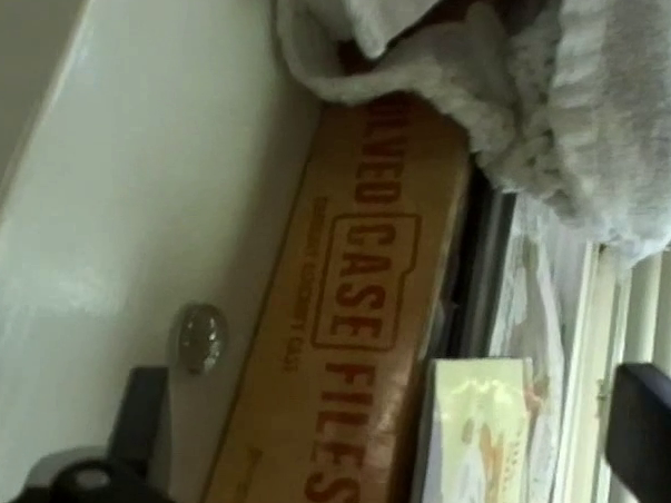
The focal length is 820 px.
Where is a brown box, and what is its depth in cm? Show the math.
Location: (317, 446)
Opposite edges: (264, 305), (424, 353)
Apparent size = sqrt((424 - 264)^2 + (353 - 305)^2) = 167 px
Real size ≈ 5.2 cm
Distance = focal length * real size / apparent size = 820 * 5.2 / 167 = 25.5 cm
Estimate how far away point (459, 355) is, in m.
0.276
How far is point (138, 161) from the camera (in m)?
0.195
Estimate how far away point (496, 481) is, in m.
0.282
